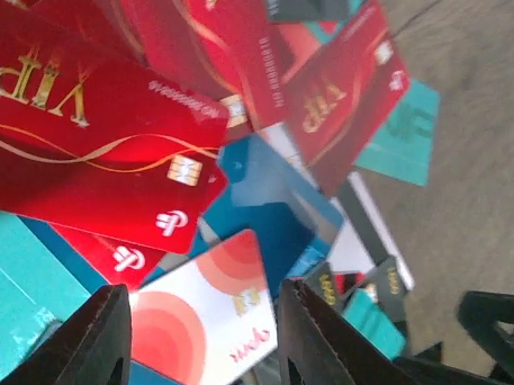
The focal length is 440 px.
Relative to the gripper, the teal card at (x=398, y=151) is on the right.
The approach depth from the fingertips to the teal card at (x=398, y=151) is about 128 millimeters.
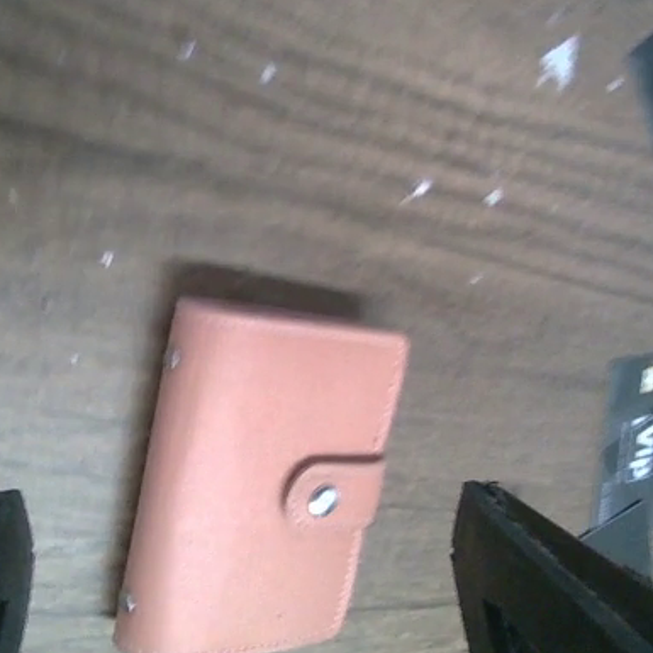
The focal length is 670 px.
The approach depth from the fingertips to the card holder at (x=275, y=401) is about 89 millimeters.
